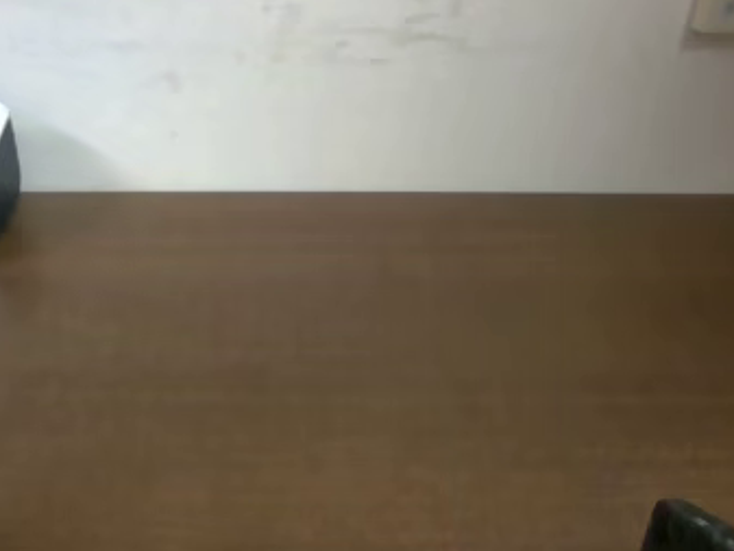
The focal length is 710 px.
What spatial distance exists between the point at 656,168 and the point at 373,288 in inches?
12.59

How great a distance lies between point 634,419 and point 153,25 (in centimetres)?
44.6

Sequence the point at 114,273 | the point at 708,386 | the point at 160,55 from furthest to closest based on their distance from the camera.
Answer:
the point at 160,55 → the point at 114,273 → the point at 708,386

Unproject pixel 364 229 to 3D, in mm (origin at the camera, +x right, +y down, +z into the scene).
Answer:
(-4, -37, 569)

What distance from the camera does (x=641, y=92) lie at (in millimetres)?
619

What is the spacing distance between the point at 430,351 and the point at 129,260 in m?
0.232

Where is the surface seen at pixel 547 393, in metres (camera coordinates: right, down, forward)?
(0.097, 0.064, 0.400)

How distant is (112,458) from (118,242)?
238 mm

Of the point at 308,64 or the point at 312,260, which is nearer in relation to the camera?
the point at 312,260

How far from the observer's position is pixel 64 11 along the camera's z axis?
21.08 inches

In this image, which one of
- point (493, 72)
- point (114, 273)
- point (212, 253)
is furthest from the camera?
point (493, 72)

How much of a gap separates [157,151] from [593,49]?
37.3 cm

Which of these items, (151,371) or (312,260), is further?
(312,260)

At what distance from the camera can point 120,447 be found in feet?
1.108

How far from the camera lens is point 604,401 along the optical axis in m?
0.398

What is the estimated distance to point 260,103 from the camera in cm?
58.9

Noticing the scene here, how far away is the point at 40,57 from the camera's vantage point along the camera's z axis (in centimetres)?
55.1

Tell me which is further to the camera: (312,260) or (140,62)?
(140,62)

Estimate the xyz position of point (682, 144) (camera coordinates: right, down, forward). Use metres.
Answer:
(0.273, -0.115, 0.647)

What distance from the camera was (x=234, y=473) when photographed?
0.328 m

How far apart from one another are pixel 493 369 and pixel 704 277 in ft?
0.690

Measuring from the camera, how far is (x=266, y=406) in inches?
14.66

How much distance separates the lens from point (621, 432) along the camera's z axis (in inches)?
14.84
